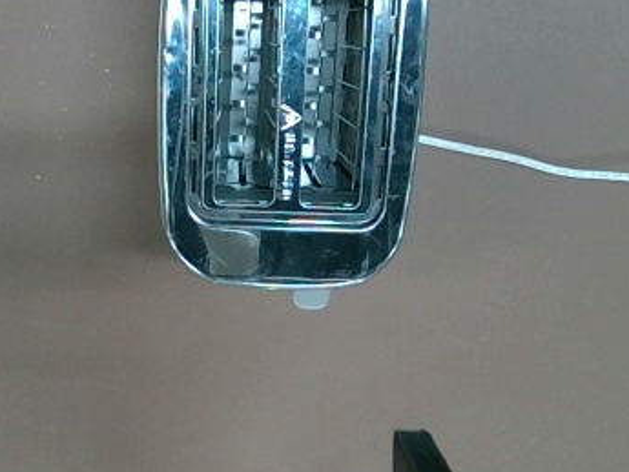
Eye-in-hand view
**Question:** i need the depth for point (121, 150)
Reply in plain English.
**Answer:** Close to 58.0 centimeters.

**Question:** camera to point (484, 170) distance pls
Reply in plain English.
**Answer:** The depth is 62.1 centimeters.

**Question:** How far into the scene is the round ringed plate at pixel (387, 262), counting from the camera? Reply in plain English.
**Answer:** I don't see a round ringed plate.

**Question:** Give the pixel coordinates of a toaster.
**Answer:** (296, 75)

